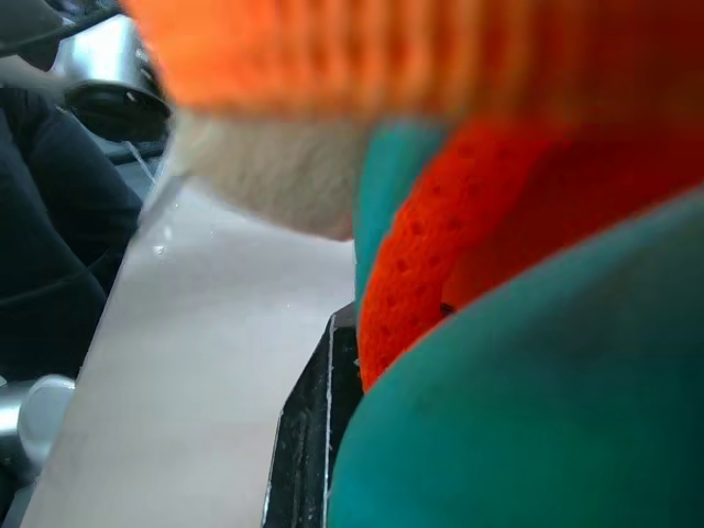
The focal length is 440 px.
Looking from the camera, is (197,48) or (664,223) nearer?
(664,223)

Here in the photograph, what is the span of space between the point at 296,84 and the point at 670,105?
0.228 feet

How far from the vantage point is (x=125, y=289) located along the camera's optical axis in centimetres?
32.7

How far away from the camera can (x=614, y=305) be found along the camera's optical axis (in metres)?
0.066

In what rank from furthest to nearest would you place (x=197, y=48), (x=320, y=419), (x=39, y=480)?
1. (x=39, y=480)
2. (x=197, y=48)
3. (x=320, y=419)

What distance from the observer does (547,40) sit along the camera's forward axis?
0.230 feet

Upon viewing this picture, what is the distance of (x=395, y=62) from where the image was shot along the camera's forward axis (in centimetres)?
7.6

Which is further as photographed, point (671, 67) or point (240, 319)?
point (240, 319)

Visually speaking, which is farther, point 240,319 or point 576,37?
point 240,319

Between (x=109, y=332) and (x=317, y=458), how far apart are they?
0.286 meters

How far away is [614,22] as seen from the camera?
6.8 cm

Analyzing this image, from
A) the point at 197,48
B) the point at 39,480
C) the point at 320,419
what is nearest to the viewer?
the point at 320,419

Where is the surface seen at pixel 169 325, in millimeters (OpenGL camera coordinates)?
(-122, -43, -300)

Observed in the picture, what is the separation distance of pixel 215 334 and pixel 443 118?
0.812 feet

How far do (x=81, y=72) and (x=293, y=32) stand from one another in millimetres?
275

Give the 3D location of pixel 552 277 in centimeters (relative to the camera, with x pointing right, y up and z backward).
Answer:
(3.4, -0.2, -7.2)

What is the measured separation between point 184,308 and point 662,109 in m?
0.295

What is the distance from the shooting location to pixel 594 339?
0.213 ft

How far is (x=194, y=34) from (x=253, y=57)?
0.016 metres

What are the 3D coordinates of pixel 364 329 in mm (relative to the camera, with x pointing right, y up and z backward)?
(3, -10, -69)

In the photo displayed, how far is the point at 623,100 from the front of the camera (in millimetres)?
77

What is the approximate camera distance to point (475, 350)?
0.067 meters

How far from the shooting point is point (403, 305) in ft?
0.227
